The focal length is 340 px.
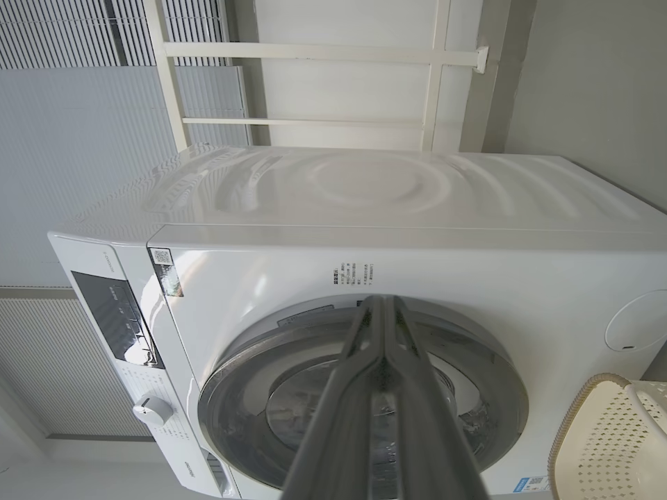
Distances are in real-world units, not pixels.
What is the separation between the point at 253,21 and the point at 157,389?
0.945 metres

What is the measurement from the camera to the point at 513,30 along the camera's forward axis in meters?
0.777

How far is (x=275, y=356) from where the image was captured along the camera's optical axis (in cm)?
39.6

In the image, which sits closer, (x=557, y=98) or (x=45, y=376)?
(x=557, y=98)

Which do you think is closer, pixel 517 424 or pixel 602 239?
pixel 602 239

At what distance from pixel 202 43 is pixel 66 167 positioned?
2.146 ft

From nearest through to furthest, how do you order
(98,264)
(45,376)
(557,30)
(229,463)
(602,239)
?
(602,239) < (98,264) < (229,463) < (557,30) < (45,376)

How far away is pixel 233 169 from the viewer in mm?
586

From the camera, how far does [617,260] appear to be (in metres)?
0.335

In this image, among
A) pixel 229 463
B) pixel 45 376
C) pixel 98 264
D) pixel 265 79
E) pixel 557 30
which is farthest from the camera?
pixel 45 376

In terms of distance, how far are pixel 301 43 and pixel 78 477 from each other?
2247 mm

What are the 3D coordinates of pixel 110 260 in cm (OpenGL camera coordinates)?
(-24.9, -1.1, -40.6)

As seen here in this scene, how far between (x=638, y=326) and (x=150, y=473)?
85.31 inches

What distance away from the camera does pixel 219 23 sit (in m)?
0.937

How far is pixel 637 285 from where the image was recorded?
34.9 cm

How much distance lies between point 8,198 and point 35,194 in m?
0.110

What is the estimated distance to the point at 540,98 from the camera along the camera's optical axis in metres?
0.741

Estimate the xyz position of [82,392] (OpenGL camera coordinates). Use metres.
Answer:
(-1.206, -0.686, -1.729)

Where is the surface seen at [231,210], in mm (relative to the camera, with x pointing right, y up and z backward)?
(-128, 50, -446)

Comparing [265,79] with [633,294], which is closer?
[633,294]

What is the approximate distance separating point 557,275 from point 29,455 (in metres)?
2.571

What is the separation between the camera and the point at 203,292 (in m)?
0.408

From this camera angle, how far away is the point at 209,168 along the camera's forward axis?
1.940 feet
